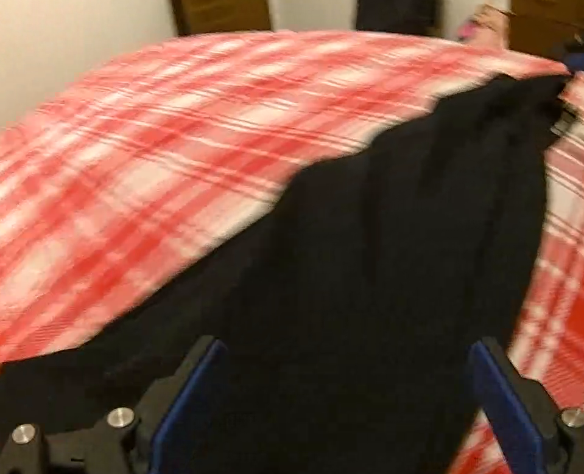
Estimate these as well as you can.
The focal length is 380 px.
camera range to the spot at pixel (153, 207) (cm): 32.4
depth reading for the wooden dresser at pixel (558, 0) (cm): 94.6
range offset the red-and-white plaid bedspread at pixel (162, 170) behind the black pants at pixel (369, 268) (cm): 16.0
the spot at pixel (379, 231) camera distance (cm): 23.7
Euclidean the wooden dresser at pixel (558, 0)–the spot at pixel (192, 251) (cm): 158.1
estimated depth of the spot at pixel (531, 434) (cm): 5.9
